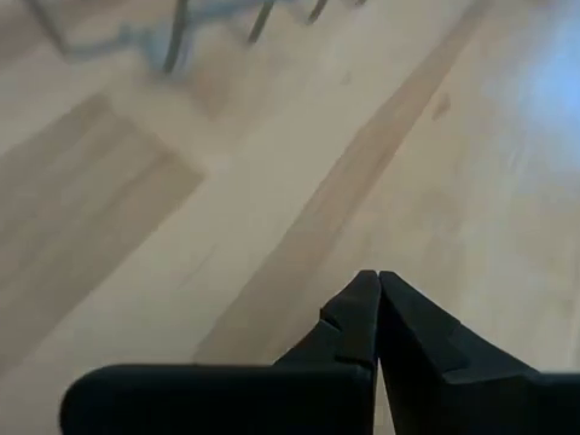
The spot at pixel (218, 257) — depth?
11.3 centimeters

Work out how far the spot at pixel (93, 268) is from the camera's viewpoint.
10.4 centimeters

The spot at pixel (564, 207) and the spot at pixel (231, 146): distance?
14.4 centimeters

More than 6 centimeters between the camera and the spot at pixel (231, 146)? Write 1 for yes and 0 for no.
1

